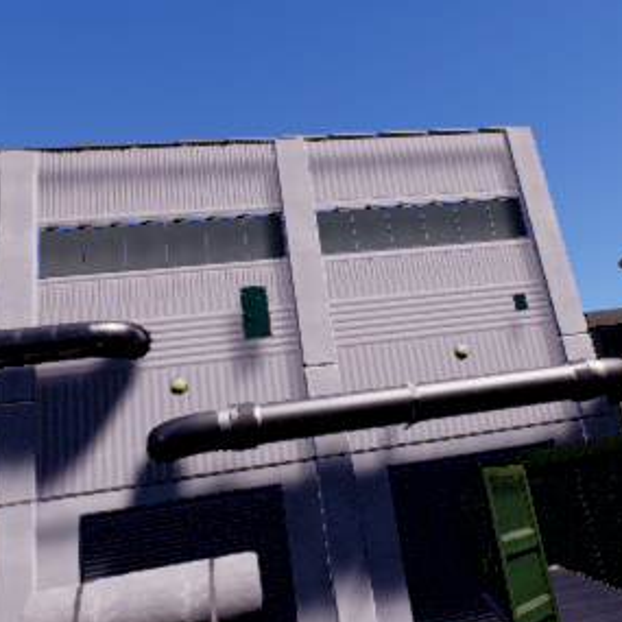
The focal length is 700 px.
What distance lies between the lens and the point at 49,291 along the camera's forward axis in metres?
20.1

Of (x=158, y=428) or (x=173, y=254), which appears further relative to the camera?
(x=173, y=254)

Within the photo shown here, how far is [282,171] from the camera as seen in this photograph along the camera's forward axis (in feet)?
71.7

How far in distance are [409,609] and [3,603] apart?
9.77 meters

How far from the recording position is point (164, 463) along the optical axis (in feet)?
62.4

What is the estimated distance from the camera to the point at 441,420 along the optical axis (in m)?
20.1

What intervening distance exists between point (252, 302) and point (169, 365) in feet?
9.40

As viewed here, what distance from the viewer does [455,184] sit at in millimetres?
22623

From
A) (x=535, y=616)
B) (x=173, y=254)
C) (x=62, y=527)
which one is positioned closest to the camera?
(x=535, y=616)

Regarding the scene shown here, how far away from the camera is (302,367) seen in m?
20.2

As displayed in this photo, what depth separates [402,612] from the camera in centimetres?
1844

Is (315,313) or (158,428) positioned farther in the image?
(315,313)

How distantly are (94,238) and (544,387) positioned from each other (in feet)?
44.5

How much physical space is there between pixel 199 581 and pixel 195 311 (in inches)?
522

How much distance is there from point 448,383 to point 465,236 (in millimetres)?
5555

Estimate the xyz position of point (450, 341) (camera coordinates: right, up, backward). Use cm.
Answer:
(427, -88, -2088)

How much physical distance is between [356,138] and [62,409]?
473 inches

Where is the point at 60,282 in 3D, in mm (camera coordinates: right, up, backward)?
(-6928, 861, -20261)

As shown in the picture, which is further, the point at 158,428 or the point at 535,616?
the point at 158,428

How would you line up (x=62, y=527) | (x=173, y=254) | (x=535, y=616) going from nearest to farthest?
(x=535, y=616)
(x=62, y=527)
(x=173, y=254)

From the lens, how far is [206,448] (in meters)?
18.0

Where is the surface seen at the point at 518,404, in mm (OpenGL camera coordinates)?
(5819, -2577, -19204)

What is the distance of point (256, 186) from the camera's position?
21.8 meters
